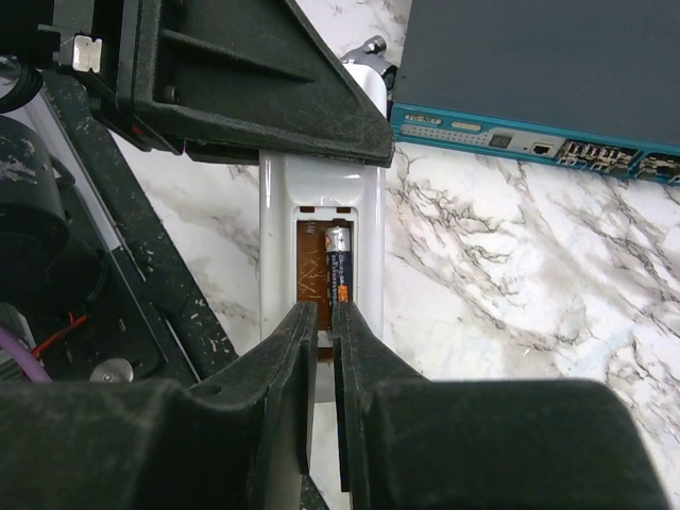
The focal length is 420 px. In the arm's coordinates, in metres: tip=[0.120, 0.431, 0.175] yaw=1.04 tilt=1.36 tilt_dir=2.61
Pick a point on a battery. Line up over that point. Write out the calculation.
Battery: pixel (338, 241)
Going straight down, the gripper lands at: (326, 320)
Offset right in the picture ≈ 0.005 m
Offset up in the picture ≈ 0.026 m
Picture right, in the arm's axes = (cos(yaw), sin(yaw)) = (cos(1.04), sin(1.04)) = (0.506, 0.862)
Picture up, in the arm's axes = (-sin(yaw), cos(yaw)) = (-0.862, 0.506)
Move = offset right * picture right + offset up * picture up = 0.005 * (0.506, 0.862) + 0.026 * (-0.862, 0.506) = (-0.020, 0.017) m
New position = tip + move = (0.120, 0.431) + (-0.020, 0.017) = (0.100, 0.448) m
Distance to move = sqrt((-0.020)^2 + 0.017^2) = 0.026 m
Lined up already (within 0.02 m)? 0.026 >= 0.02, so no
